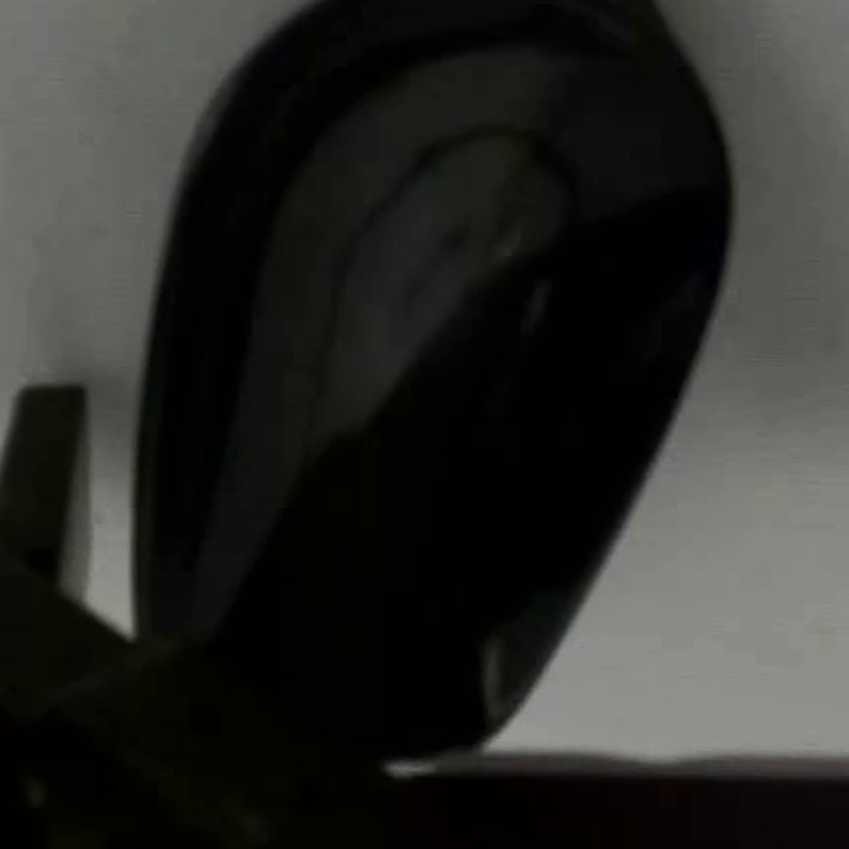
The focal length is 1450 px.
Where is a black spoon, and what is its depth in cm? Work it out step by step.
Position in the image: (452, 205)
Opposite edges: (266, 45), (727, 223)
Size in pixels = √((727 − 266)² + (223 − 45)²) = 494 px
True size ≈ 4.5 cm
Distance = focal length × true size / size in pixels = 1450 × 4.5 / 494 = 13.2 cm
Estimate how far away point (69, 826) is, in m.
0.095
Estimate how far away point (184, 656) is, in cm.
9.8
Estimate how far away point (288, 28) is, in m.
0.128
